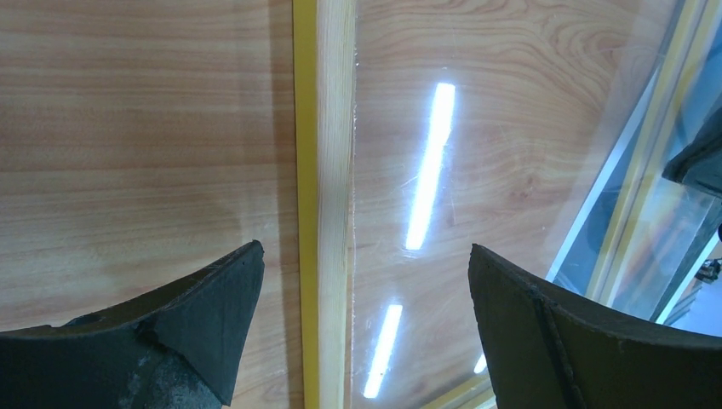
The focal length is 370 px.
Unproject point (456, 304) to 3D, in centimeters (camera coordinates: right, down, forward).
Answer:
(6.6, 7.2, 27.2)

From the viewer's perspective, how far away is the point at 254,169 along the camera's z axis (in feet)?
0.489

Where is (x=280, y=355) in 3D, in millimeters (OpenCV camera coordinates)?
(-46, 78, 194)

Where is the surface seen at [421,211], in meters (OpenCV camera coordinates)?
(0.031, 0.002, 0.213)

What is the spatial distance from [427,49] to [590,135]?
18.8 centimetres

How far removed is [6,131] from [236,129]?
6.5 centimetres

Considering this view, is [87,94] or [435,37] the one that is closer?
[87,94]

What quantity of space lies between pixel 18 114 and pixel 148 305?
0.074 m

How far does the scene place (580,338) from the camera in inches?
2.84

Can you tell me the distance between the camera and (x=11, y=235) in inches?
4.48

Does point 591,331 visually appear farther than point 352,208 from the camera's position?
No

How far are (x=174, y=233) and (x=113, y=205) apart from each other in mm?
23

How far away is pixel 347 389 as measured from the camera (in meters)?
0.234

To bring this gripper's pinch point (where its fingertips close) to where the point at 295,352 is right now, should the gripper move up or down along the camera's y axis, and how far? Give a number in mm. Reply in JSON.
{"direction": "down", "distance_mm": 61}

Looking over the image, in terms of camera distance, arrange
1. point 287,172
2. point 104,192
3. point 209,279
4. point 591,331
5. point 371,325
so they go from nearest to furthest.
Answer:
point 591,331 → point 209,279 → point 104,192 → point 287,172 → point 371,325

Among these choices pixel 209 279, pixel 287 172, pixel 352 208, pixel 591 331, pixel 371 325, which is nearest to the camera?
pixel 591 331

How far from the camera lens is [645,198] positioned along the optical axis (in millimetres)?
381

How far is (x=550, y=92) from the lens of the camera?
0.239 meters

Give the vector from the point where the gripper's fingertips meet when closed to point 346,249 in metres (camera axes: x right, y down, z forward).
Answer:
(-0.009, 0.004, 0.042)

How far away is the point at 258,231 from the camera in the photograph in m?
0.160

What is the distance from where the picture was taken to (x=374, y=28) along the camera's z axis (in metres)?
0.155

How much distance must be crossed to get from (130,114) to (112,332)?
0.084m

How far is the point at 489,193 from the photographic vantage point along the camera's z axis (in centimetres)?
24.3

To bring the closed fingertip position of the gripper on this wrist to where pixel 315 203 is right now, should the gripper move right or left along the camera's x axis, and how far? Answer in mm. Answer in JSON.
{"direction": "left", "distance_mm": 22}

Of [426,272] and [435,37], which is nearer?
[435,37]

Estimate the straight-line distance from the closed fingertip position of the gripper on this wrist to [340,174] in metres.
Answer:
0.041

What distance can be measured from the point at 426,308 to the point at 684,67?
311 millimetres
